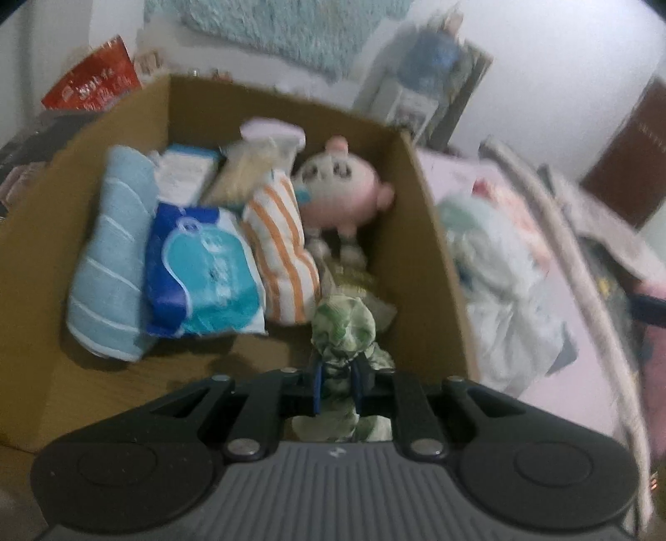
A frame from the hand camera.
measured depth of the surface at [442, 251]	19 centimeters
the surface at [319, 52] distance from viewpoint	130 centimeters
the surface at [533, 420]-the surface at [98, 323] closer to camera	the surface at [533, 420]
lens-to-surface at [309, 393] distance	9 centimeters
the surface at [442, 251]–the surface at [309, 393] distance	14 centimeters
